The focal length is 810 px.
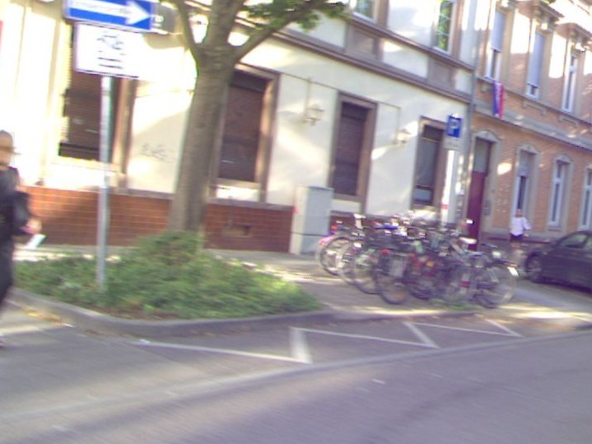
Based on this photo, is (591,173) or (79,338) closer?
(79,338)

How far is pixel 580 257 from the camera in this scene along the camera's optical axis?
56.9 ft

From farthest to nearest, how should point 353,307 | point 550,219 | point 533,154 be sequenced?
point 550,219 > point 533,154 > point 353,307

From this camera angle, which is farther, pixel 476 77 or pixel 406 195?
pixel 476 77

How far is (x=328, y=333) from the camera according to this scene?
29.5 feet

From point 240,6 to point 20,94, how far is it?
14.3ft

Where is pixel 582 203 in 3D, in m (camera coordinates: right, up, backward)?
(10.06, 0.65, -27.53)

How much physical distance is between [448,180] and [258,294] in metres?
13.0

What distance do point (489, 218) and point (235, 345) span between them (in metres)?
16.3

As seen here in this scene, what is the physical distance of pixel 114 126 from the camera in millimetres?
14385

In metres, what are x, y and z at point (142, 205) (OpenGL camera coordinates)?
(-2.46, 0.26, -14.65)

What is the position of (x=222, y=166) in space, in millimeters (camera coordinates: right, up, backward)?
(-1298, 996, -16110)

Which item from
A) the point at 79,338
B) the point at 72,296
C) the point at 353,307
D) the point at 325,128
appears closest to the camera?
the point at 79,338

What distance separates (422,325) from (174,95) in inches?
267

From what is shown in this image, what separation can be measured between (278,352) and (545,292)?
36.5 feet

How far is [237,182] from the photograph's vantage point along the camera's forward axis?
16349 mm

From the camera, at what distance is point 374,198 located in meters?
19.2

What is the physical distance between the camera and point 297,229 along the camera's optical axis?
17.1 m

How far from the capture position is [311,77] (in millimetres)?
17222

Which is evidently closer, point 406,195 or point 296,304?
point 296,304

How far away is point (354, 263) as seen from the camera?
11943 millimetres

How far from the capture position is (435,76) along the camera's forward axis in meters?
20.4

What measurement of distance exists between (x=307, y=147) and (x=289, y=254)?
2.21m
